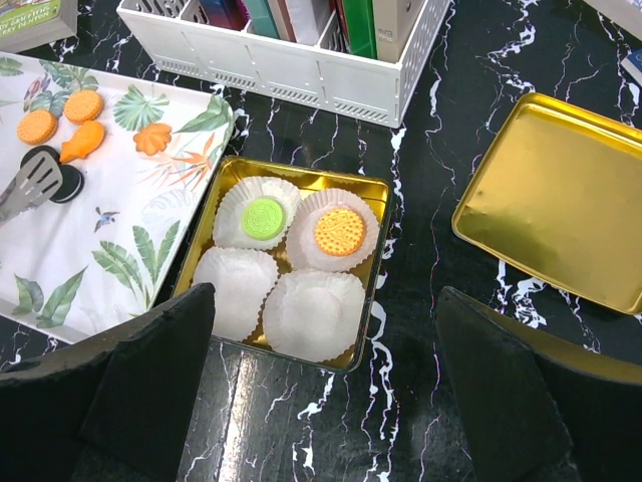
Need depth of point (193, 368) from the camera. (in inches)
5.1 inches
distance from point (529, 164) to point (589, 333) (inches)?
6.6 inches
Determine whether point (548, 134) is positioned at a distance of less than 20 inches from the camera. Return a boolean.
true
Where along the depth axis is point (589, 333), counting from the camera (inches)?
13.1 inches
Which of these two is further from the camera: point (565, 306), point (389, 146)?
point (389, 146)
In this photo, does point (529, 164) lie less than 20 inches from the point the shot was taken from? Return a boolean.
true
What's the camera depth reading for point (239, 258) (inches)?
15.1 inches
